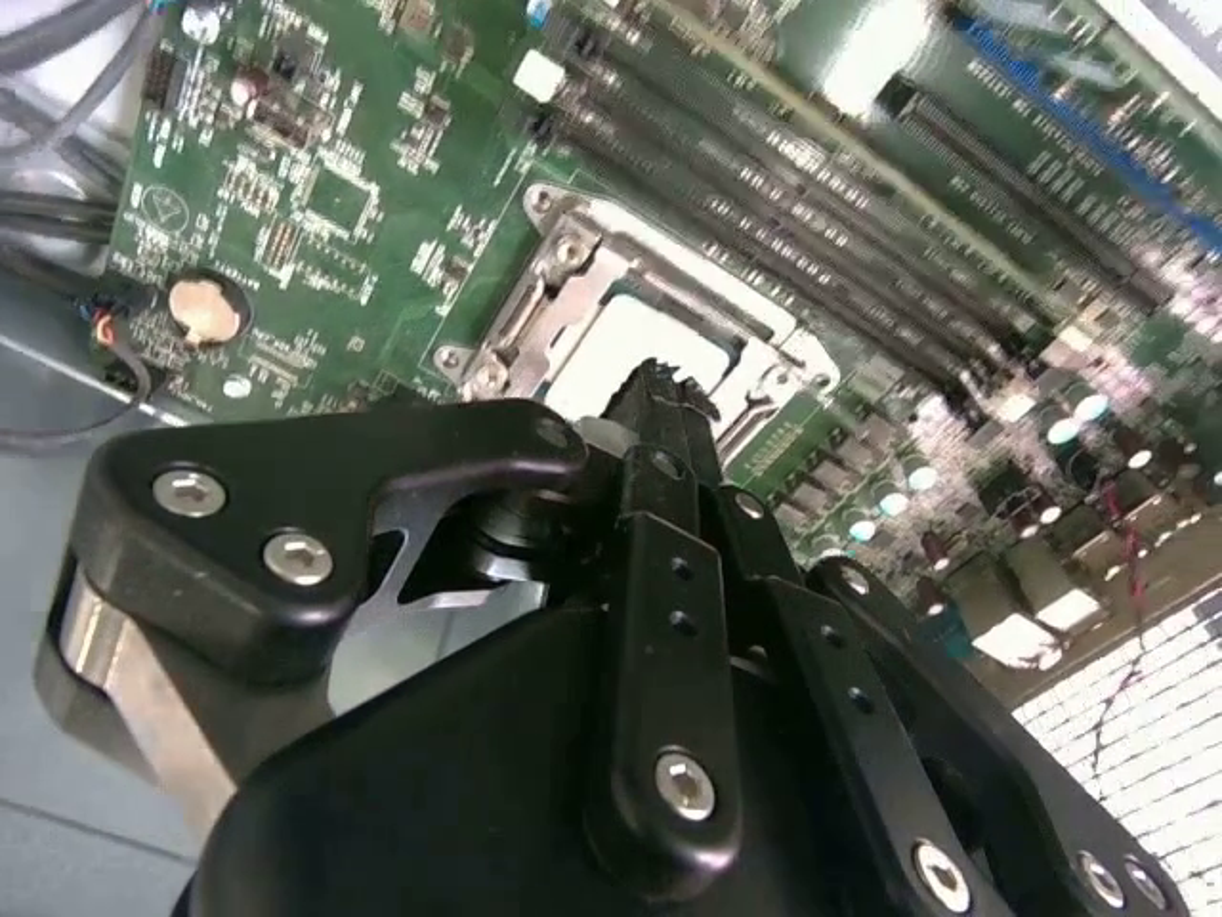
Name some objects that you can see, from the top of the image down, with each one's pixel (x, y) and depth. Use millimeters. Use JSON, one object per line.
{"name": "black cable", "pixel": [146, 33], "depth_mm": 188}
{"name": "black cable", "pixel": [92, 163], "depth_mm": 209}
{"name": "green motherboard", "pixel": [974, 211], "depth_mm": 189}
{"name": "black cable", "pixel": [90, 211], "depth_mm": 215}
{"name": "black cable", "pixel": [42, 226], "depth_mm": 219}
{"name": "black cable", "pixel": [33, 268], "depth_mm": 227}
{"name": "thin red wire", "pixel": [104, 331], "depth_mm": 214}
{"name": "black cable", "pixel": [123, 350], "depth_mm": 217}
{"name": "thin red wire", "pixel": [1133, 547], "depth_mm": 230}

